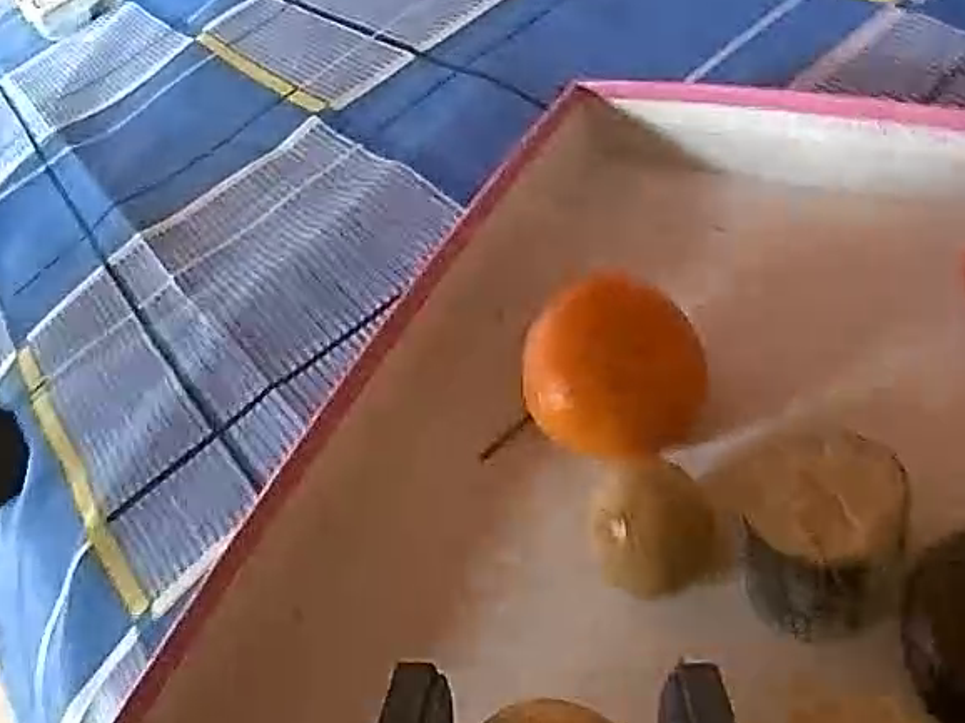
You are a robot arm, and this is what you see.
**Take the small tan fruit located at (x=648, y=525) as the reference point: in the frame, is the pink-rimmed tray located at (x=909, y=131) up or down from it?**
up

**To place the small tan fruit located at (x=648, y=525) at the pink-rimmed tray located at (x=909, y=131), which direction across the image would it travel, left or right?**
right

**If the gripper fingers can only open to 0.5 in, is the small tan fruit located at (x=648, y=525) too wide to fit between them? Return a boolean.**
true

